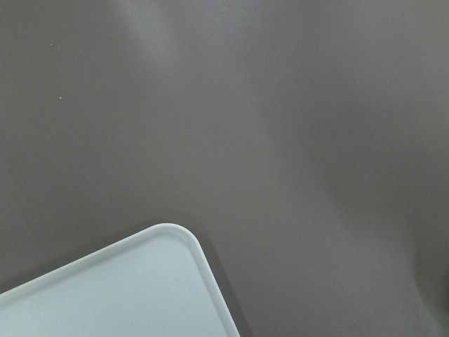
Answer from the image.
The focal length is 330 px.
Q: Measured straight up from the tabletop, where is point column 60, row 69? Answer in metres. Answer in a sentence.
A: It's 0.000m up.
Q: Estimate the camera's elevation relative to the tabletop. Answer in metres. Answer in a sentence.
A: It's 0.330m up.
